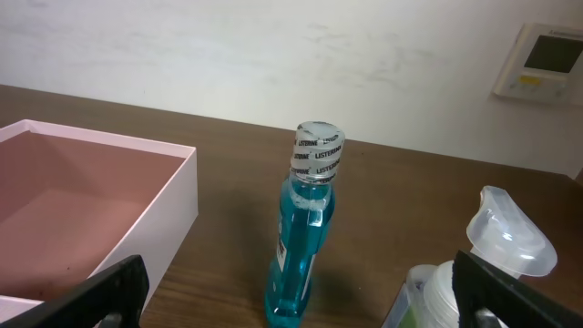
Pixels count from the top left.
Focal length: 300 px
Prompt: Under 20 cm from my fingertips to the blue mouthwash bottle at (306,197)? Write 1 for yes and 0 for no.
Response: 1

